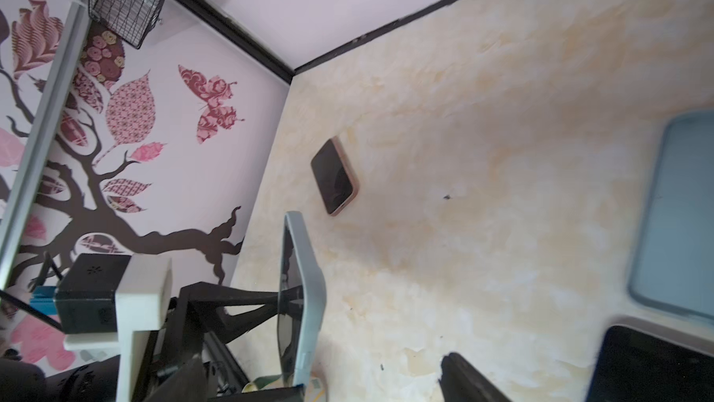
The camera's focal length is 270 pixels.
gripper to the phone seen at x=332, y=172: go left or go right? Use a full sentence. Compared with the jaws, the phone seen at x=332, y=172 is off to the right.
Distance the end effector must still advance to draw even with the phone seen at x=332, y=172? Give it in millimetres. Use a full sentence. Measured along the approach axis, the fingertips are short of the phone seen at x=332, y=172 by 435mm.
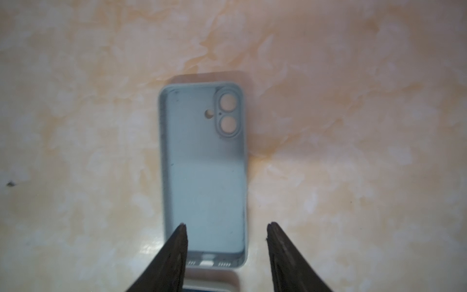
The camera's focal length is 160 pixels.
gripper to the pale blue case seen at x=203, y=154: go left or go right? Use a full sentence. Compared with the jaws, the pale blue case is off to the left.
Distance the end effector must still advance to draw even with the pale blue case? Give it in millimetres. Use a full sentence. Measured along the approach axis, the fingertips are short of the pale blue case by 60mm.
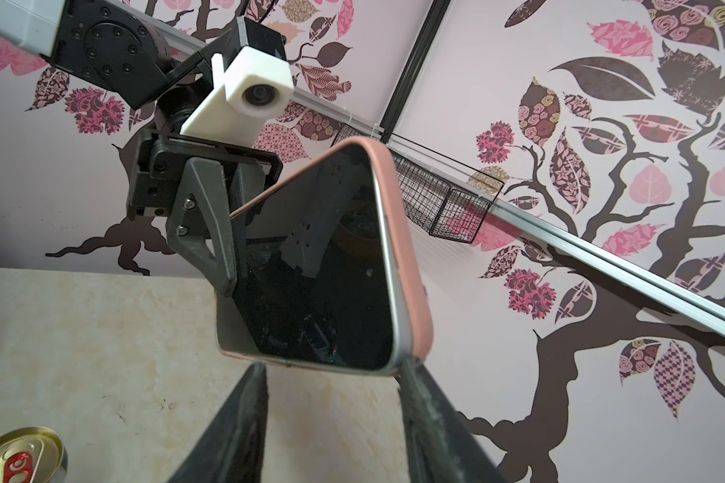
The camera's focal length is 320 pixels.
gripper to the pink phone case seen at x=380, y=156: go left or go right? Use a full sentence. Compared with the jaws, the pink phone case is off to the right.
Distance the end effector must still advance to draw even with the pink phone case? Give it in millimetres. Use a full sentence. Measured along the approach axis, the fingertips are short of the pink phone case by 38mm.
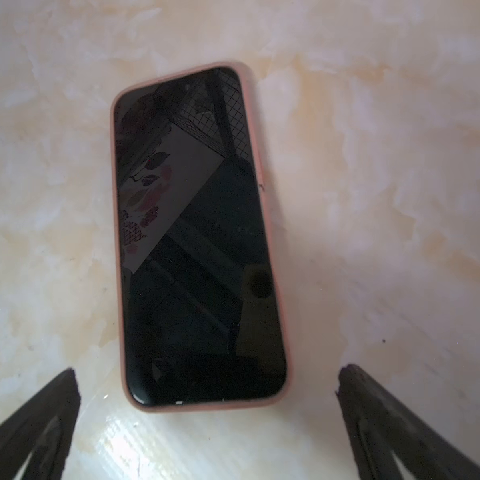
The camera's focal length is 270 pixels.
Distance the end effector must still advance to draw even with the phone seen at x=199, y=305? Give it in millimetres. Use a full sentence. Measured along the approach axis, the fingertips are short of the phone by 31mm.
